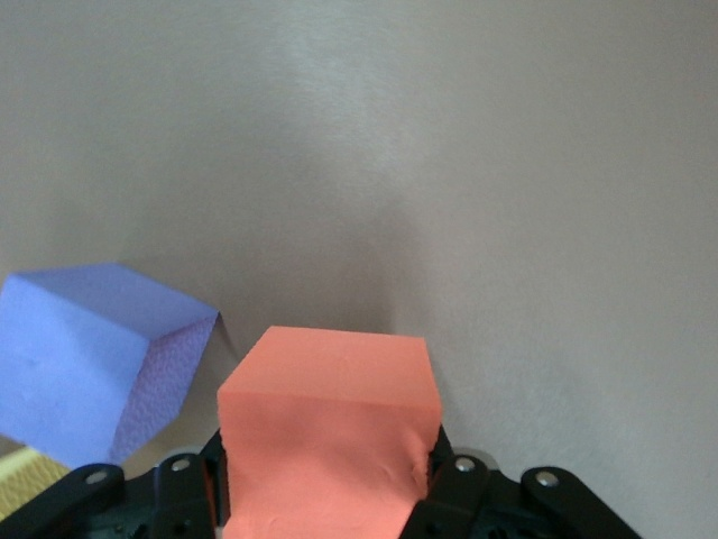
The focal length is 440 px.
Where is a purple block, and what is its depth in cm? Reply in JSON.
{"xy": [103, 345], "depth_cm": 15.7}
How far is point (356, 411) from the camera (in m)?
0.115
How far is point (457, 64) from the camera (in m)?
0.192
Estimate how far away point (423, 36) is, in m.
0.191
